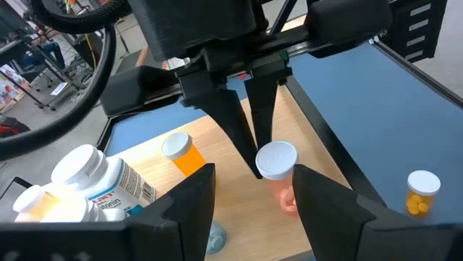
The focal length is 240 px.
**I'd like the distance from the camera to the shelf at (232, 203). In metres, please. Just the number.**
0.203

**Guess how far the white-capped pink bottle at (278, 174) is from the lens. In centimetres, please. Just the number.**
13.7

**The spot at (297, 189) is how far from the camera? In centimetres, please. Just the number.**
9.8

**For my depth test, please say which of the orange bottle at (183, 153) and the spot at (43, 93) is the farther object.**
spot at (43, 93)

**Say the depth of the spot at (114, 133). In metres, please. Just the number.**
0.693

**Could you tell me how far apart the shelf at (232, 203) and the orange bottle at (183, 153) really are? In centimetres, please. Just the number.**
6.0

